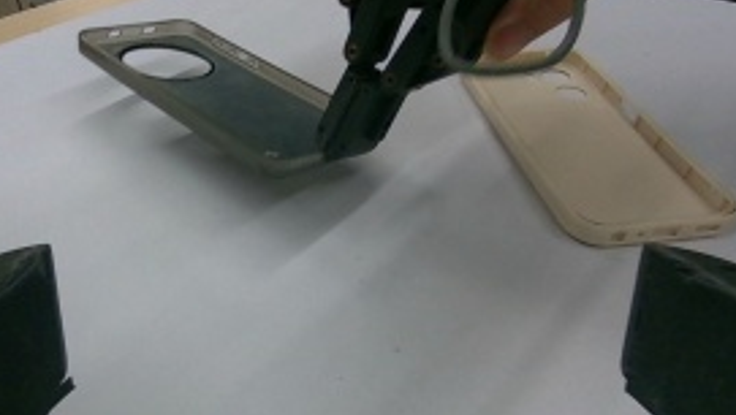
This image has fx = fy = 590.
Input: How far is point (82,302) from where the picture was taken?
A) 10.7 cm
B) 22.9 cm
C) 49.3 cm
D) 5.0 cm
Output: B
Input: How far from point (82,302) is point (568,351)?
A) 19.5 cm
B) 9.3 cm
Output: A
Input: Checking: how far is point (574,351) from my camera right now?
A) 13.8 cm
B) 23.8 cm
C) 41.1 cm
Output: B
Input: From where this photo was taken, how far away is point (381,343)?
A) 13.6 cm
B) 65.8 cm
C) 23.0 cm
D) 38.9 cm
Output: C
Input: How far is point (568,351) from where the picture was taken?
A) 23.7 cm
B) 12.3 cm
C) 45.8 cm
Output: A
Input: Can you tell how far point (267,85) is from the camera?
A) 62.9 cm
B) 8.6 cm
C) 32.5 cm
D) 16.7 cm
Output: C
